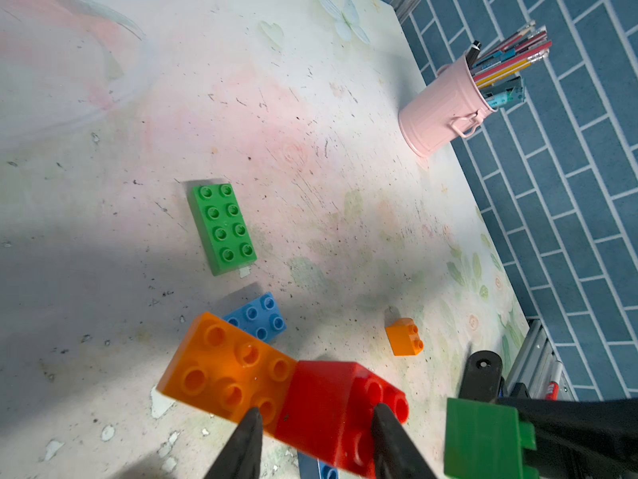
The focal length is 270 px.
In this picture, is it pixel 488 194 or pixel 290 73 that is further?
pixel 488 194

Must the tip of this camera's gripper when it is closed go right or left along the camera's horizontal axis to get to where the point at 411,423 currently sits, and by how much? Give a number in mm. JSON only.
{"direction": "right", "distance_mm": 102}

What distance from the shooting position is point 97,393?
0.150m

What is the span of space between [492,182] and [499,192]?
0.085 feet

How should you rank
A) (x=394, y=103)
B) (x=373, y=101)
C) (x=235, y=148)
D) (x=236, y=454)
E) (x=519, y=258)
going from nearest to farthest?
(x=236, y=454) → (x=235, y=148) → (x=373, y=101) → (x=394, y=103) → (x=519, y=258)

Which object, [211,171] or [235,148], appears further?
[235,148]

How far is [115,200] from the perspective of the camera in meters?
0.187

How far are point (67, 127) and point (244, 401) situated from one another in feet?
0.690

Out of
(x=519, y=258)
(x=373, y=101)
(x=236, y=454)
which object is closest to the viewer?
(x=236, y=454)

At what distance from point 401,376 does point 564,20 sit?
0.626 metres

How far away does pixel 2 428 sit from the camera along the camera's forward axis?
126mm

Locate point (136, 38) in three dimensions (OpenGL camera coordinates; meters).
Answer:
(-0.154, 0.158, -0.236)

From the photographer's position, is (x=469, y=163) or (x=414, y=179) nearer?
(x=414, y=179)

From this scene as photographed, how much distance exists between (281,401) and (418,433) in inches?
10.04

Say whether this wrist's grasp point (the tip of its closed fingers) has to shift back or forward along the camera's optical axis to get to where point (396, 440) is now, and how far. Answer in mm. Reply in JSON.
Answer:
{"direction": "back", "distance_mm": 21}

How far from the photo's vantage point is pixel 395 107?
47.8 centimetres

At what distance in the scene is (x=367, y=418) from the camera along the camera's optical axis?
0.087 metres

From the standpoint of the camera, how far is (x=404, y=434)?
0.073 meters

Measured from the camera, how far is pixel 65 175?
176mm

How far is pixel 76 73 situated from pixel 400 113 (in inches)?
16.67

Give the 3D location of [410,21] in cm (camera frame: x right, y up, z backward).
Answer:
(21.3, 47.4, -66.1)

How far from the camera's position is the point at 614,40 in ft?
1.496

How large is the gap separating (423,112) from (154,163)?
39.2cm

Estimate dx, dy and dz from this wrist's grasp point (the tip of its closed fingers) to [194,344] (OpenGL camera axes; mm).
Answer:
(-46, 20, -6)

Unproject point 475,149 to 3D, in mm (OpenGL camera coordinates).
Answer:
(351, 185, -618)

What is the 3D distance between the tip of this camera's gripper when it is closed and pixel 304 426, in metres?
0.009

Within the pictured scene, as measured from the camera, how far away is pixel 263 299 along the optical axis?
0.204 m
